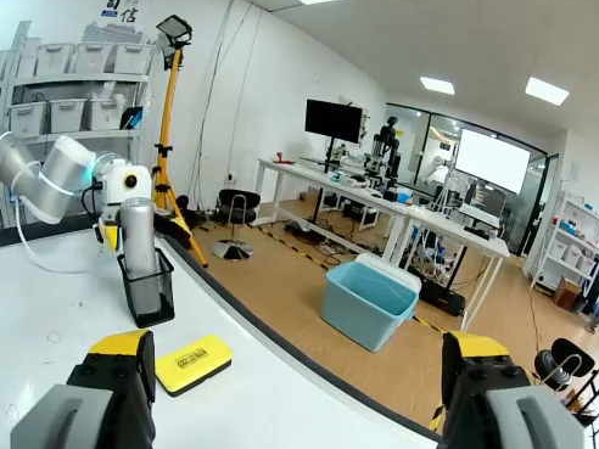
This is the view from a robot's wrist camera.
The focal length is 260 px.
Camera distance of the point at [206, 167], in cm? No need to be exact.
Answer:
Roughly 271 centimeters
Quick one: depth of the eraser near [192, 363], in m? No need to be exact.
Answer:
Roughly 0.27 meters
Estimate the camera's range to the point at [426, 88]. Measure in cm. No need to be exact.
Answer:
Roughly 407 centimeters
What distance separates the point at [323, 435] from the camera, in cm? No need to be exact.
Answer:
Roughly 23 centimeters
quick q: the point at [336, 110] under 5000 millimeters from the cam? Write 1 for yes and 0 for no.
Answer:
1
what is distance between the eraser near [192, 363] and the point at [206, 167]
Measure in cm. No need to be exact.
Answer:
Roughly 273 centimeters
